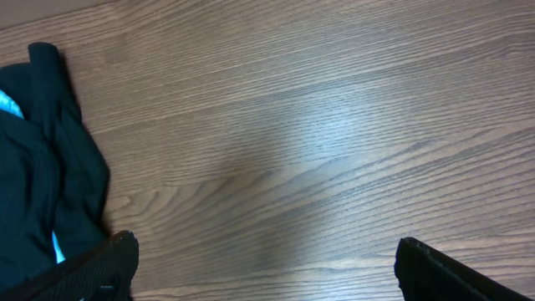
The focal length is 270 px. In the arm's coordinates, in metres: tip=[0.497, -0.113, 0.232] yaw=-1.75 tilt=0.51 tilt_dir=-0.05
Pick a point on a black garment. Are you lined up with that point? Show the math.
Black garment: at (54, 174)
Where the gripper would land: (281, 187)
Offset right in the image ~ -0.263 m
Offset up in the image ~ 0.012 m
Image right, in the arm's axes = (cos(yaw), sin(yaw)) = (cos(-1.75), sin(-1.75)) = (-0.178, -0.984)
Image up, in the arm's axes = (-sin(yaw), cos(yaw)) = (0.984, -0.178)
Move = offset right * image right + offset up * image up = -0.263 * (-0.178, -0.984) + 0.012 * (0.984, -0.178) = (0.059, 0.257) m
Goal = tip + move = (0.497, -0.113) + (0.059, 0.257) = (0.556, 0.144) m
Length of the move = sqrt(0.059**2 + 0.257**2) = 0.264 m
Lined up (within 0.02 m)? 0.264 >= 0.02, so no
